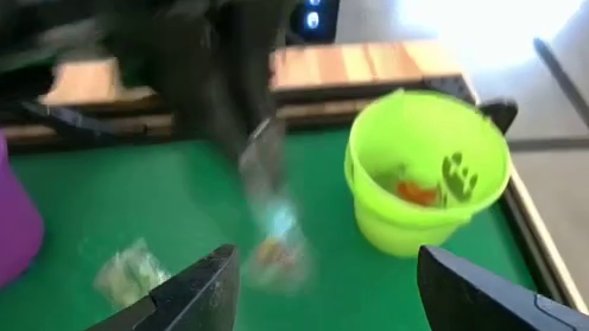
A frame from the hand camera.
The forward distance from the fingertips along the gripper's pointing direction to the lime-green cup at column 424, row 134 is 33.2 cm.
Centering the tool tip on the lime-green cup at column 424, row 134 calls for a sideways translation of 12.3 cm right.
